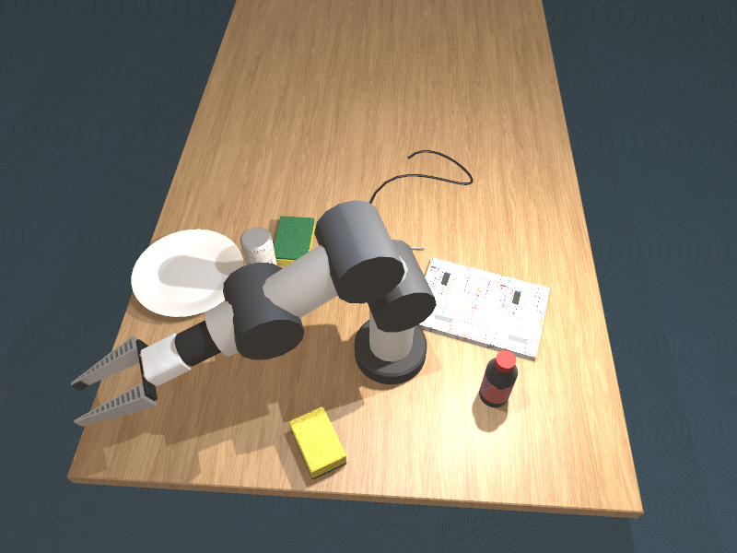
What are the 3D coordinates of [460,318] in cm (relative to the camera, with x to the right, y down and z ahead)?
(16.1, 7.3, 109.5)

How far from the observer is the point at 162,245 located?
118.8cm

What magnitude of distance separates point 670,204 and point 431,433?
179.6cm

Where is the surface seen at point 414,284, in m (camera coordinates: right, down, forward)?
(0.063, 0.011, 0.861)

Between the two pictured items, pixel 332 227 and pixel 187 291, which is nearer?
pixel 332 227

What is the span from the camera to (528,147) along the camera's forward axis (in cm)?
138.5

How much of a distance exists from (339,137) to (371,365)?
0.603m

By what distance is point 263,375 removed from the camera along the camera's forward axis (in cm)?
104.2

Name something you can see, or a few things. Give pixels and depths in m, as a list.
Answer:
- plate (185, 272): 1.168 m
- bottle (498, 380): 0.942 m
- sponge (318, 442): 0.936 m
- book (485, 308): 1.108 m

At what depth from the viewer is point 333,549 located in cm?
161.3

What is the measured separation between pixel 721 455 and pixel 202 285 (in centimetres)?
152.1

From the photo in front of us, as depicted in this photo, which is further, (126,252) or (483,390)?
(126,252)

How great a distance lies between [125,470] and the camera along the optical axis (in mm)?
945

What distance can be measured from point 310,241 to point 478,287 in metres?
0.327

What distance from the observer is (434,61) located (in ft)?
5.180

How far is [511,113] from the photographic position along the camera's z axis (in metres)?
1.454

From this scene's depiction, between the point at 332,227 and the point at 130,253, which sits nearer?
the point at 332,227

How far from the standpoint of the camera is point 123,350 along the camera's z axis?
88.5 cm
